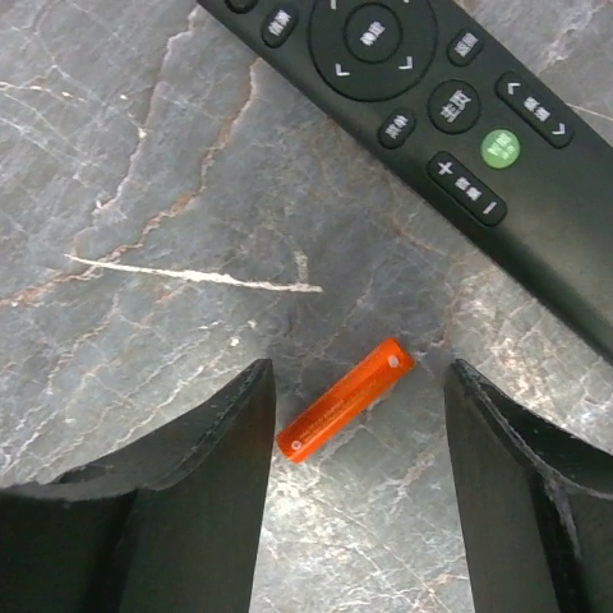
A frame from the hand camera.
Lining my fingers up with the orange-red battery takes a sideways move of 0.4 cm to the left.
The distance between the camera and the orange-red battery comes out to 14.9 cm.
